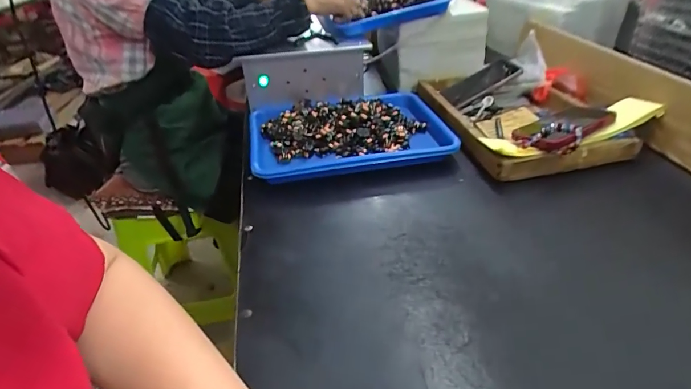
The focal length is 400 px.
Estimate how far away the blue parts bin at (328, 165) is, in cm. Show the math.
Edges: (249, 161), (457, 137)
Physical size ≈ 37.1 cm
Size in pixels = √((457 − 249)² + (161 − 137)²) = 209 px
Distance from the camera = focal length × physical size / size in pixels = 400 × 37.1 / 209 = 71.0 cm
